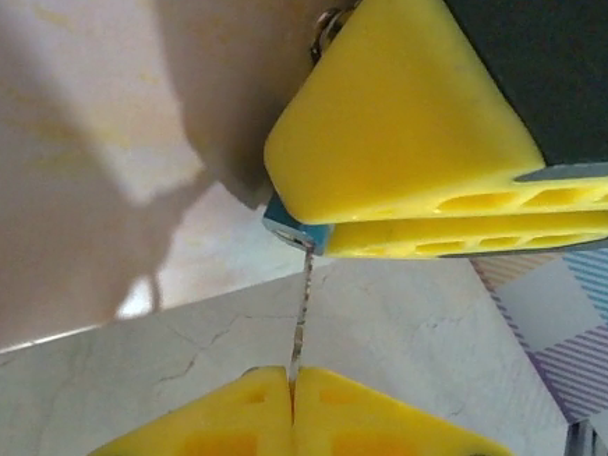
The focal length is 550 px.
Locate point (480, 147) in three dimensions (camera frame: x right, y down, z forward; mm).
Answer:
(22, -10, 69)

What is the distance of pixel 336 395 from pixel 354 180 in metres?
0.032

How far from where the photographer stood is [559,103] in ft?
0.219

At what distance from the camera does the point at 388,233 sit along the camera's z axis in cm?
10.2

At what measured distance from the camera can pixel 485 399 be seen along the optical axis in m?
0.466

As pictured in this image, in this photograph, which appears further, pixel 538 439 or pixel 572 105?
pixel 538 439

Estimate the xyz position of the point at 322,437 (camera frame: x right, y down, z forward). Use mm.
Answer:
(2, 26, 71)

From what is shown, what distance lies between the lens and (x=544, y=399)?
1.897 feet

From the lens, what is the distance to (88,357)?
0.682 ft

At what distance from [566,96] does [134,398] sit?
19.6 centimetres

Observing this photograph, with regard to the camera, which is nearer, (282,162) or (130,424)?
(282,162)

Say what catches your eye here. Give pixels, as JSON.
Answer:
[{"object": "key", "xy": [306, 294]}]

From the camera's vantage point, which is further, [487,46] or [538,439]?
[538,439]

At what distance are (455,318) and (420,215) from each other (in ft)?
1.460

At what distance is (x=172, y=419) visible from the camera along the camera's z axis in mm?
75

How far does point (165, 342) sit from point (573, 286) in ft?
1.818

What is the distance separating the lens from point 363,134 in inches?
3.04

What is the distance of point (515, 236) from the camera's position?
0.349 feet
